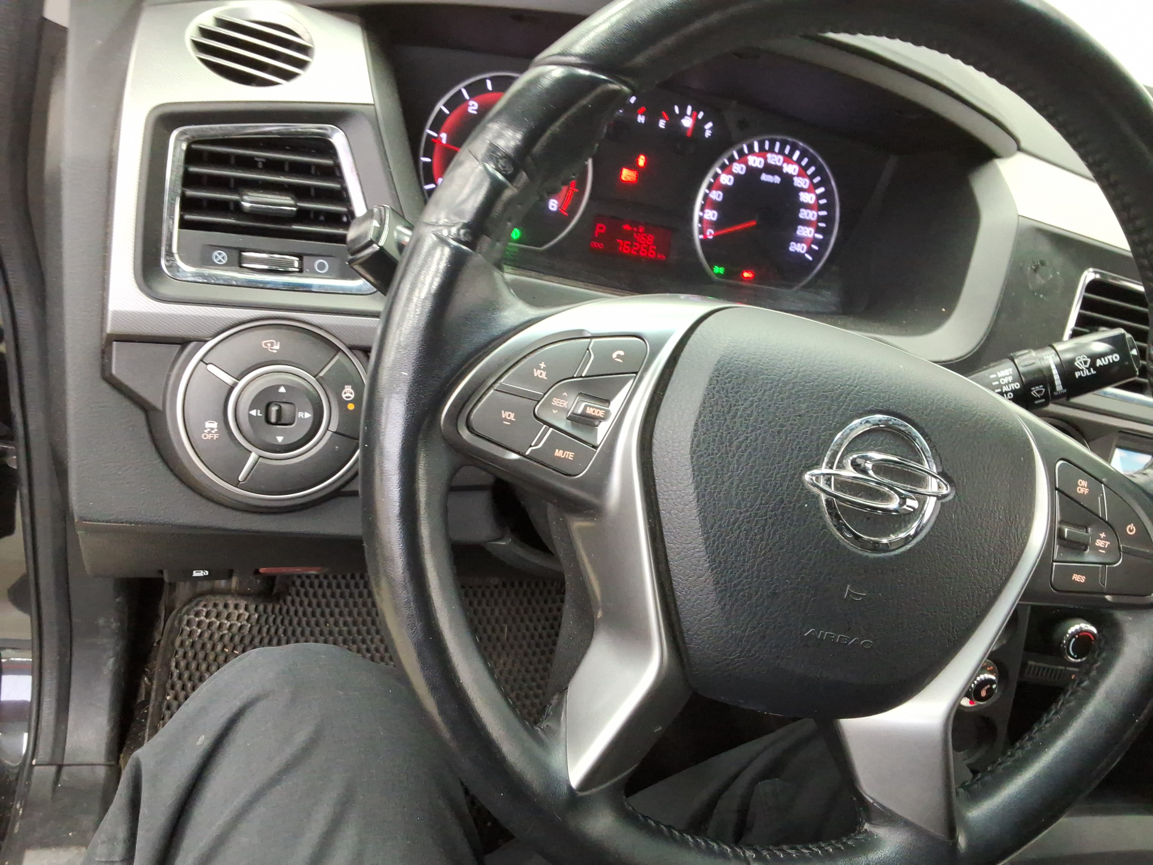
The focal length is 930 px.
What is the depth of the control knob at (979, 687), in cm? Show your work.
Endpoints: (993, 662), (966, 708)
Actual span ≈ 4.2 cm
Span in pixels = √((993 − 966)² + (708 − 662)²) = 53 px
Depth = focal length × actual span ÷ span in pixels = 930 × 4.2 ÷ 53 = 73.7 cm
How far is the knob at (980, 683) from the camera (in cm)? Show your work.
Endpoints: (993, 662), (966, 708)
Actual span ≈ 4.1 cm
Span in pixels = √((993 − 966)² + (708 − 662)²) = 53 px
Depth = focal length × actual span ÷ span in pixels = 930 × 4.1 ÷ 53 = 71.9 cm
